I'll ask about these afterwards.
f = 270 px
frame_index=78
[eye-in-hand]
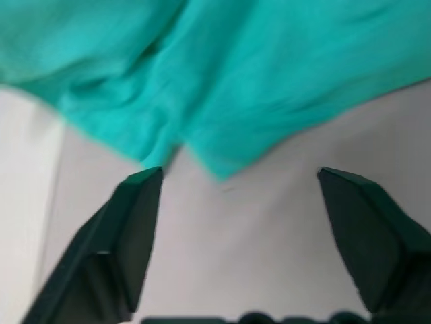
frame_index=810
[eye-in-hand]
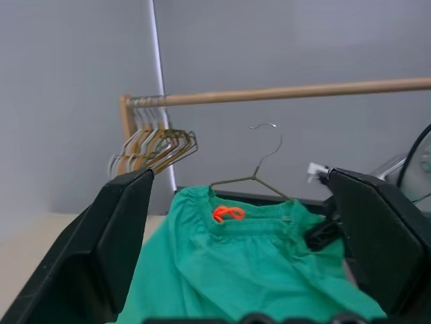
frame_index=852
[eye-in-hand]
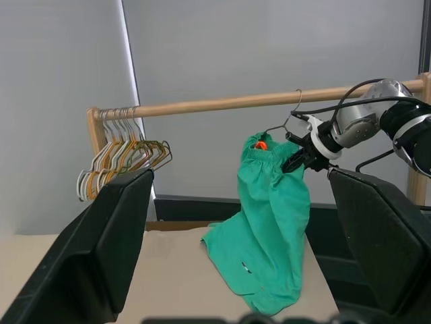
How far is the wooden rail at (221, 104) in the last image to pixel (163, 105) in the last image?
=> approx. 14.3 cm
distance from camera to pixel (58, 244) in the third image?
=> approx. 6.2 cm
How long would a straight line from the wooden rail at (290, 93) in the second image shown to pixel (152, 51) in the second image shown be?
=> approx. 92.9 cm
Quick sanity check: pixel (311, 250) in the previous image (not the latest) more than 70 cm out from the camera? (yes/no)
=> no
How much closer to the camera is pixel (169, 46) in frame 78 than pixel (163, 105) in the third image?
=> 50.3 cm
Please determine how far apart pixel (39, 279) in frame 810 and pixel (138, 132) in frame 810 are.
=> approx. 65.4 cm
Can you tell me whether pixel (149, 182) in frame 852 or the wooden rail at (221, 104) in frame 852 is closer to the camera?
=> pixel (149, 182) in frame 852
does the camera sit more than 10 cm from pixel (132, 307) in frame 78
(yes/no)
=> no
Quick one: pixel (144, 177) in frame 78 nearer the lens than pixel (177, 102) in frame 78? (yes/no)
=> yes
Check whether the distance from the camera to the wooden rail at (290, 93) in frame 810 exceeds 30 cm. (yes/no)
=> yes
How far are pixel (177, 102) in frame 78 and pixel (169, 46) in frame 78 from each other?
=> approx. 2.9 cm
